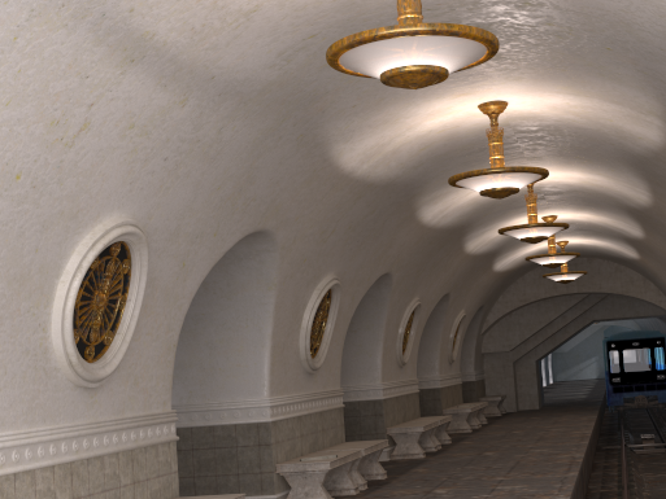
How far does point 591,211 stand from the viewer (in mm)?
19828

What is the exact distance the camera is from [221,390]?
1260cm

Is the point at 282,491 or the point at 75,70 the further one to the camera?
the point at 282,491

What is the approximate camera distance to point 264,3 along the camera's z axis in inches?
290

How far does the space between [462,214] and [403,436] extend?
3.67 meters

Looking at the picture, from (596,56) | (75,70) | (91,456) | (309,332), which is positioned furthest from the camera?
(309,332)

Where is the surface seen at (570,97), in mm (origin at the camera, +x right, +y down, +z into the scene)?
(2285, -1462, 10975)

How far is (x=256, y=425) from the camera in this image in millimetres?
12462

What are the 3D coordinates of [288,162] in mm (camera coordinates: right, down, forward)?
(-388, -776, 10394)

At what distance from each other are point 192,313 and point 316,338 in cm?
210

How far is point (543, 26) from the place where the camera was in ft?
28.5

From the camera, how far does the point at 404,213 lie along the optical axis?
49.5 feet

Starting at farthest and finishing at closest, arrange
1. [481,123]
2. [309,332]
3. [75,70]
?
[309,332] > [481,123] > [75,70]

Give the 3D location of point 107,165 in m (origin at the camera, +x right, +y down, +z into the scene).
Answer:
(-1.46, -0.55, 7.67)

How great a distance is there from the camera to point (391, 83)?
6708 millimetres

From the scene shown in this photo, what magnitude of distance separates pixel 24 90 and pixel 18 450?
235cm

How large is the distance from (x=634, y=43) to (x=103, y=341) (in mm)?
4465

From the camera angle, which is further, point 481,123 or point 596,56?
point 481,123

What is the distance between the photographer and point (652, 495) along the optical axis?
19972 mm

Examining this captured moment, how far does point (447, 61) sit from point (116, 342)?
11.6 feet

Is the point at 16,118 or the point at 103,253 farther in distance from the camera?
the point at 103,253

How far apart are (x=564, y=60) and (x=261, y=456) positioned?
215 inches

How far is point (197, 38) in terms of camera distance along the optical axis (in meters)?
7.34
